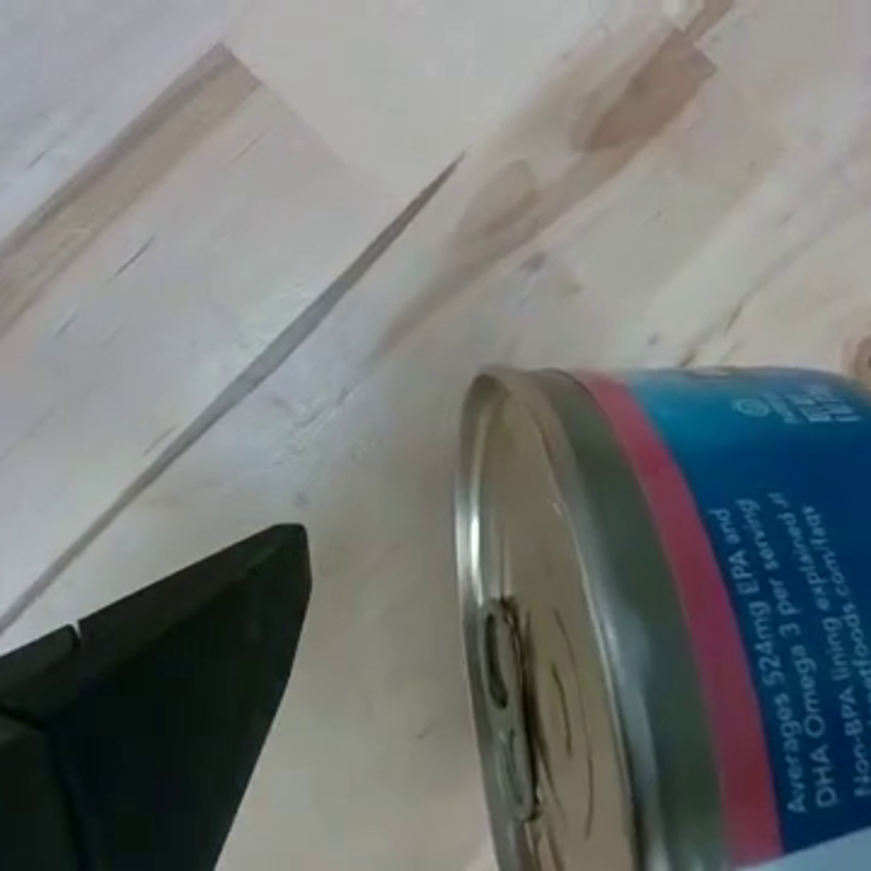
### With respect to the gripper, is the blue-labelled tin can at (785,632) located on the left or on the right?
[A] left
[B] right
[B] right

